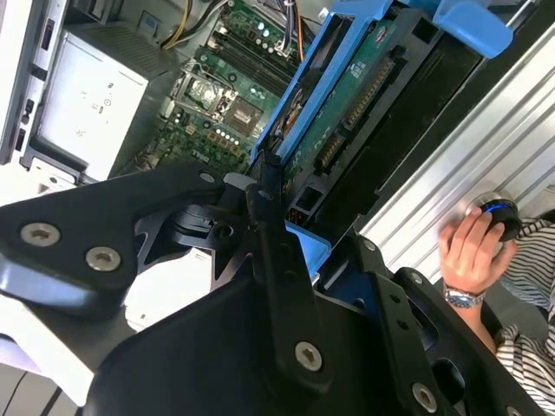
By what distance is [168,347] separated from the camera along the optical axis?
63 millimetres

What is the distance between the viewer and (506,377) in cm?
9.0

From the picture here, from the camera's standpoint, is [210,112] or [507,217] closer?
[210,112]

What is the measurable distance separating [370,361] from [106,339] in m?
0.058

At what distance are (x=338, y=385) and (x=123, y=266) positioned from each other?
0.166 ft

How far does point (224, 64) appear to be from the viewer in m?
0.439

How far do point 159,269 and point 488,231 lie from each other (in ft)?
1.822

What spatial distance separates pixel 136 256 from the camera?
75mm

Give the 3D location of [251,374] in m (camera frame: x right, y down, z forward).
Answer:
(-0.005, 0.032, 0.065)

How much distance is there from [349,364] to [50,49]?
0.352m

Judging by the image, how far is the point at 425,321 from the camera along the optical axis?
110 millimetres

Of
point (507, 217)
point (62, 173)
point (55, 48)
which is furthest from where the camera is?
point (507, 217)

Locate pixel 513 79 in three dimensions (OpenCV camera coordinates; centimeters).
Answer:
(31.5, -16.7, 45.0)

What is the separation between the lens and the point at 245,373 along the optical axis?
0.214 ft

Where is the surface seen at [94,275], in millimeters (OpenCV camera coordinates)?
(-35, 13, 66)

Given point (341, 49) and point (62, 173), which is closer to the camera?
point (341, 49)

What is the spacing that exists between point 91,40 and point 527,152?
0.575 metres

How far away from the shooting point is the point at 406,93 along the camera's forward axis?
4.21 inches

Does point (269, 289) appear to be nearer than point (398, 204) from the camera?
Yes

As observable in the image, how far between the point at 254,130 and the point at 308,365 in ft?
1.445

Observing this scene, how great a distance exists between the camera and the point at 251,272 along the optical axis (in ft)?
0.298

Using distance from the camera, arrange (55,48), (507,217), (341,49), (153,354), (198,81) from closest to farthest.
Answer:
(153,354)
(341,49)
(55,48)
(198,81)
(507,217)

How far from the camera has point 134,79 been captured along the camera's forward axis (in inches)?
12.45
